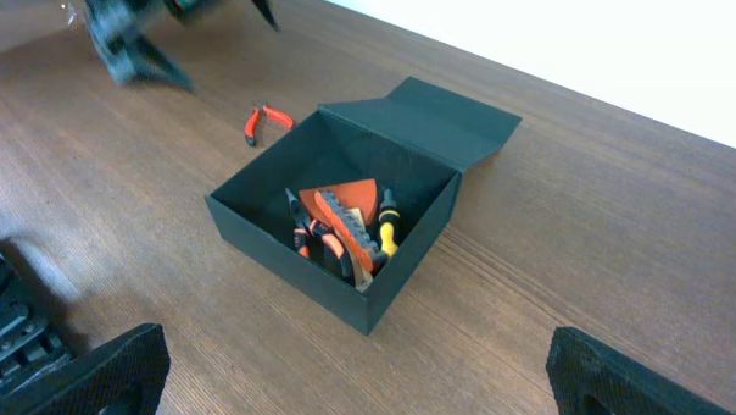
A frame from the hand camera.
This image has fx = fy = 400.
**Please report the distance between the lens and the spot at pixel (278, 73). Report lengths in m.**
~0.694 m

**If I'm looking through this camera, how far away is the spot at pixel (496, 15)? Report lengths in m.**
~0.675 m

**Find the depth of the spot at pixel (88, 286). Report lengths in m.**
~0.418 m

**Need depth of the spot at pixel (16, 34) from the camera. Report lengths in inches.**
~29.2 in

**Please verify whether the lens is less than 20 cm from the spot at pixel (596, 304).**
No

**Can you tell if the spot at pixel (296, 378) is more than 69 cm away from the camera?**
No

